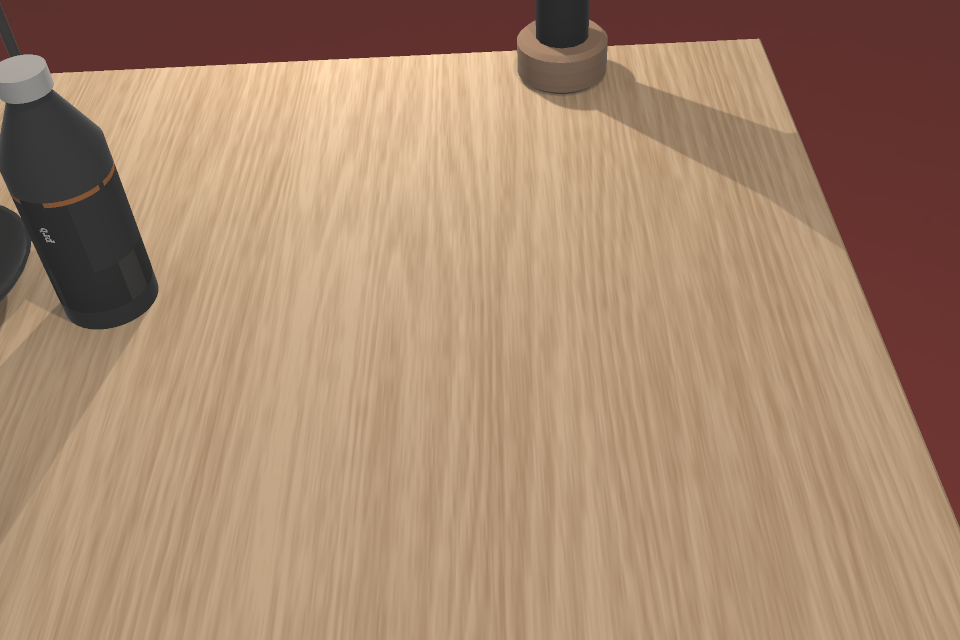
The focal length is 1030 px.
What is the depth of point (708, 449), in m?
0.57
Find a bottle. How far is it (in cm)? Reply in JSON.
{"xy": [71, 200], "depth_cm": 59.4}
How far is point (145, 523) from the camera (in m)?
0.55
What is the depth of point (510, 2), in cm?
260.0
